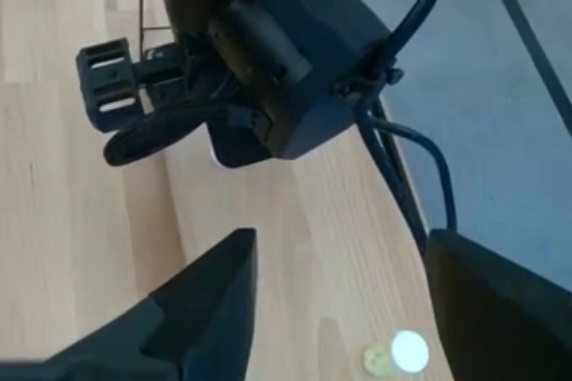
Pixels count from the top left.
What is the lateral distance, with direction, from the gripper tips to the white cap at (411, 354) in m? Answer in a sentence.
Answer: The left/right gap between the gripper fingers and the white cap at (411, 354) measures 0.072 meters to the right.
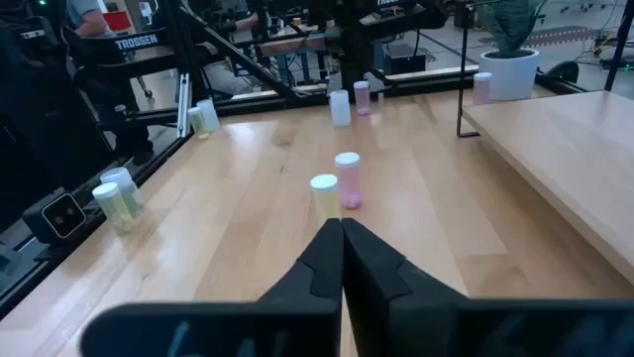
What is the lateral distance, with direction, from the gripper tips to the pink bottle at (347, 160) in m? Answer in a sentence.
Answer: The left/right gap between the gripper fingers and the pink bottle at (347, 160) measures 0.024 meters to the right.
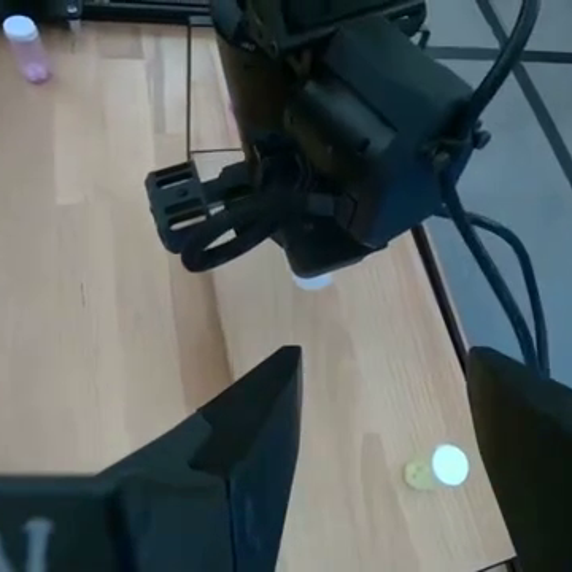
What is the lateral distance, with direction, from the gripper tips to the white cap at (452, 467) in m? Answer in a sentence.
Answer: The left/right gap between the gripper fingers and the white cap at (452, 467) measures 0.072 meters to the right.
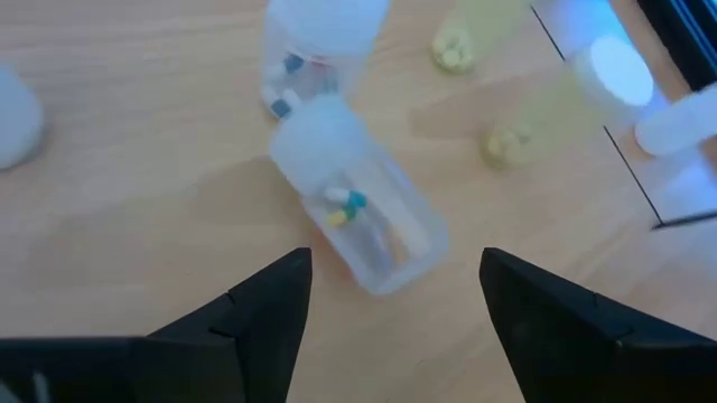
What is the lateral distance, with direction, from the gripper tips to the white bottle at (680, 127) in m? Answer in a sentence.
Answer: The left/right gap between the gripper fingers and the white bottle at (680, 127) measures 0.222 meters to the right.
